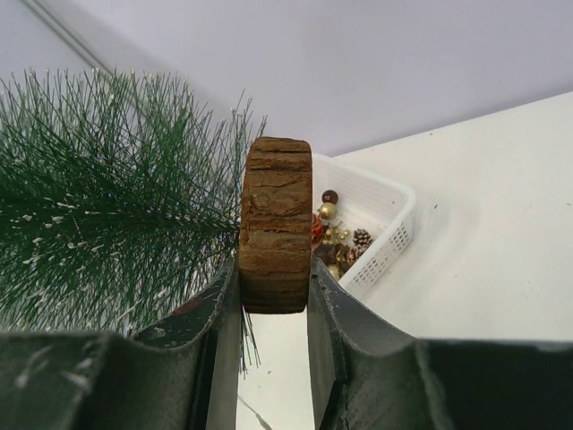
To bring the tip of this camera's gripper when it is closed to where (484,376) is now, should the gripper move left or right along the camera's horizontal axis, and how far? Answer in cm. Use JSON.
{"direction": "right", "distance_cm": 2.2}

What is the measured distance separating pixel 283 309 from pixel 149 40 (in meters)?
0.904

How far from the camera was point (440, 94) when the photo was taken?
0.712 m

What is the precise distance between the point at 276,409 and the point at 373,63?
672 mm

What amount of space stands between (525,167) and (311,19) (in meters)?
0.473

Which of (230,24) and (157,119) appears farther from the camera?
(230,24)

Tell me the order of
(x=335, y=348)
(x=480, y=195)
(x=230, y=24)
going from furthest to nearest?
1. (x=230, y=24)
2. (x=480, y=195)
3. (x=335, y=348)

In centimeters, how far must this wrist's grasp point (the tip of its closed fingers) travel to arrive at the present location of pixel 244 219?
3.2

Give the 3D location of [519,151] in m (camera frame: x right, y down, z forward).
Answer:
(0.406, -0.115, 0.604)

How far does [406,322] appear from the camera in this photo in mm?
536

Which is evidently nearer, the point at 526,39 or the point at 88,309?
the point at 88,309

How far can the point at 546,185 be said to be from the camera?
538 millimetres

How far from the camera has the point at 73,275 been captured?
15.7cm

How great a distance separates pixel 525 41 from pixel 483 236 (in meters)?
0.344

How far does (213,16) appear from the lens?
0.736 metres

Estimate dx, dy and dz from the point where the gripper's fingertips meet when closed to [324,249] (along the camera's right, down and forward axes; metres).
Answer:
(0.077, 0.040, 0.525)

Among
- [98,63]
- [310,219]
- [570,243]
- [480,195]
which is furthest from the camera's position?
[98,63]

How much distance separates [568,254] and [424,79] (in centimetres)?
41.6

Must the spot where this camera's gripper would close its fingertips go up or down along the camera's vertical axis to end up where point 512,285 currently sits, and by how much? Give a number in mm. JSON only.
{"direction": "down", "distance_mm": 73}

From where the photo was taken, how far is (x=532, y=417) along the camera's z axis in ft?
0.097

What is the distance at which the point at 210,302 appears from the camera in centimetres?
9.4

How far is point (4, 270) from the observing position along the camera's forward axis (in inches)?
5.91

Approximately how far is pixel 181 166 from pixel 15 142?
0.070 m

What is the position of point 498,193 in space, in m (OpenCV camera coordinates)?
(0.353, -0.040, 0.580)

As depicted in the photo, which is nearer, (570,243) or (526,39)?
(570,243)

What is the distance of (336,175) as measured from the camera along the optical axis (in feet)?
2.463

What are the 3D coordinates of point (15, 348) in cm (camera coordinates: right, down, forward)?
(-2.5, 1.2, 3.2)
